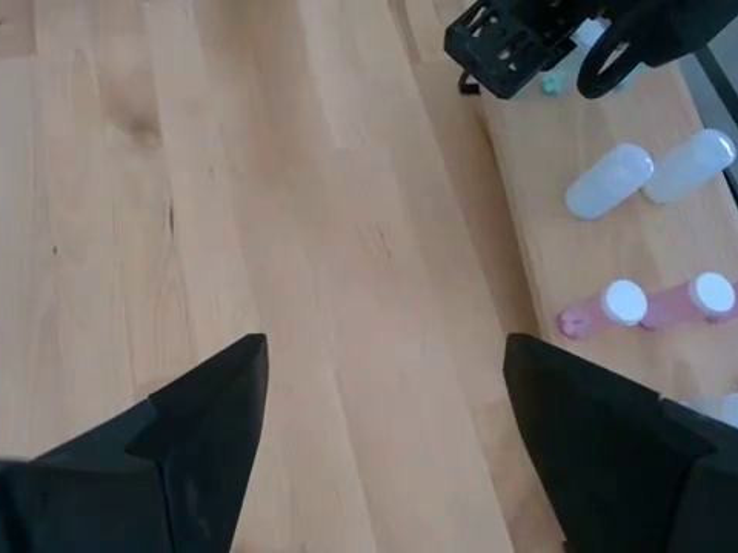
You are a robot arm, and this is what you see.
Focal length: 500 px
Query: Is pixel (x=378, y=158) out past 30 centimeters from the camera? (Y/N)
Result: Y
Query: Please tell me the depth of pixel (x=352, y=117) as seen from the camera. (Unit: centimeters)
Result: 45.3 centimeters
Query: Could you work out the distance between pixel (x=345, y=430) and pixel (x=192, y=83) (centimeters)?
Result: 32.5 centimeters
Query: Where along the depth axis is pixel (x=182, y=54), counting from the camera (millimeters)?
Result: 446 millimeters
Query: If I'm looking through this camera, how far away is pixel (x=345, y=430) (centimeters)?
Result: 36.2 centimeters
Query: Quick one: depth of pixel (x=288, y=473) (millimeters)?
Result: 347 millimeters
